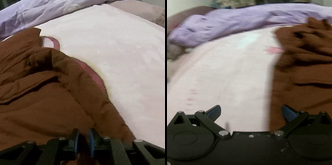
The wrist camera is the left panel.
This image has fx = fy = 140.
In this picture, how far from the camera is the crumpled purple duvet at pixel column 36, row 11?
21.7 in

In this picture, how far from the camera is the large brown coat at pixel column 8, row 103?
8.1 in

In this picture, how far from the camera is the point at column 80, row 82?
6.9 in

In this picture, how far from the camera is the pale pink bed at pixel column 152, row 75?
8.3 in

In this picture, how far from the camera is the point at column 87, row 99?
6.3 in

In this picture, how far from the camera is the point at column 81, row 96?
6.6 in

